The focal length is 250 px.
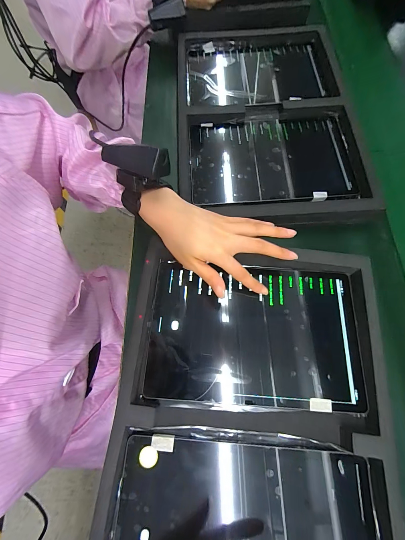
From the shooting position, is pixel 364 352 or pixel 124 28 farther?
pixel 124 28

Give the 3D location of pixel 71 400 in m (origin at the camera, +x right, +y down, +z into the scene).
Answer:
(-0.154, 0.153, 0.292)

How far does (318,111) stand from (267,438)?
498 mm

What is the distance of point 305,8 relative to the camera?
0.531 m

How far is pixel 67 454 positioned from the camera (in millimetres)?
413

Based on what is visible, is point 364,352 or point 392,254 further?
point 392,254

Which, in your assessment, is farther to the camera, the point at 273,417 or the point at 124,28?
the point at 124,28

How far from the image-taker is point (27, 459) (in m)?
0.220

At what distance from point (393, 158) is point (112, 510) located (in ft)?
2.497

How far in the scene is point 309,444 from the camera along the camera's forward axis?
0.884 feet

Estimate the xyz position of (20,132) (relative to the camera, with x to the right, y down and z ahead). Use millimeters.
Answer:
(-186, -141, 255)

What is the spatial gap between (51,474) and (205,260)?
108.2 centimetres

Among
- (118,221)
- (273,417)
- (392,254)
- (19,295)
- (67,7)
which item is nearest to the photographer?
(19,295)

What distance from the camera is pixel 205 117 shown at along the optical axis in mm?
430

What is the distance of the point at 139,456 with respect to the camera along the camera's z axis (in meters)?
0.264

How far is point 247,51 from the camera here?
515 mm

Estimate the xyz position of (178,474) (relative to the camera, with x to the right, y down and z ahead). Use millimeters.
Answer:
(-25, 212, 260)

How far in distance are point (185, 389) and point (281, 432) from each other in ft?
0.381

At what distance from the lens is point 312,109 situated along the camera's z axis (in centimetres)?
42.7

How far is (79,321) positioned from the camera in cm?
30.1

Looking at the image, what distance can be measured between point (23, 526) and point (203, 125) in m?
1.329

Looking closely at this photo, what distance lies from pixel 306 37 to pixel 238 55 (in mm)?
139

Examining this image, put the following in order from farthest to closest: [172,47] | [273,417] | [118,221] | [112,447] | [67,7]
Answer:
1. [118,221]
2. [172,47]
3. [67,7]
4. [273,417]
5. [112,447]
